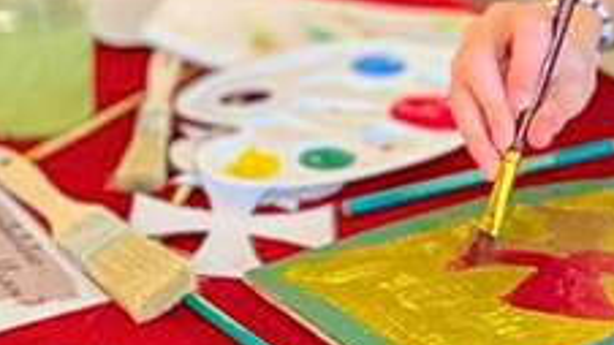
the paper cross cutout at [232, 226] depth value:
115cm
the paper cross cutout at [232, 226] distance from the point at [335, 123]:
11cm
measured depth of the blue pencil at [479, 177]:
115cm
